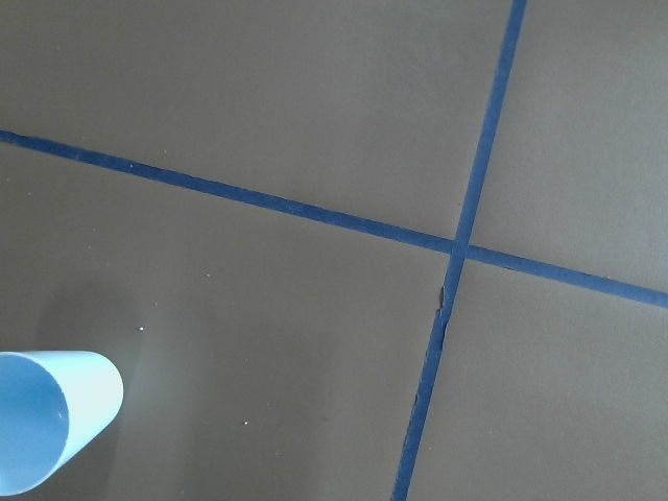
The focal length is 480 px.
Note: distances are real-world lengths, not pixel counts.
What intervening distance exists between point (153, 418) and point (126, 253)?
0.119 m

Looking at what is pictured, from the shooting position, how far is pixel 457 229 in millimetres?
341

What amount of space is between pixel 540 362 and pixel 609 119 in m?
0.179

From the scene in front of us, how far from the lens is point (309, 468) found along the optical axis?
1.099 feet

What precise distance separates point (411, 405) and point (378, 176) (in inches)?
6.38

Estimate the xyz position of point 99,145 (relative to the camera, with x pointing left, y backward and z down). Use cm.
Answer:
(17.3, -35.4, -7.6)

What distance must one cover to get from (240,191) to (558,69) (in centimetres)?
24.4

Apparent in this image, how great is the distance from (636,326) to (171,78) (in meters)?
0.374

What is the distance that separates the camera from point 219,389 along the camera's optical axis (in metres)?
0.340

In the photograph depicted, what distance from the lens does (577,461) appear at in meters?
0.329

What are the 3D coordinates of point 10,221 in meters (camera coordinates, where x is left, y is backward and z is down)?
(0.238, -0.353, -0.020)

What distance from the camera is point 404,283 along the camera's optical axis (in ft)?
1.116

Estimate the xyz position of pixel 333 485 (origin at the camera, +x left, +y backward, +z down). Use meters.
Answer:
(0.001, -0.334, 0.164)

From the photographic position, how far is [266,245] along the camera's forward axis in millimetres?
345

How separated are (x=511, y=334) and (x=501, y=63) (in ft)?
0.634

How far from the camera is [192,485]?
0.337 metres

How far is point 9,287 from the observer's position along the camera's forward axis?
13.77 inches

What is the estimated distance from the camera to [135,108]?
354 millimetres
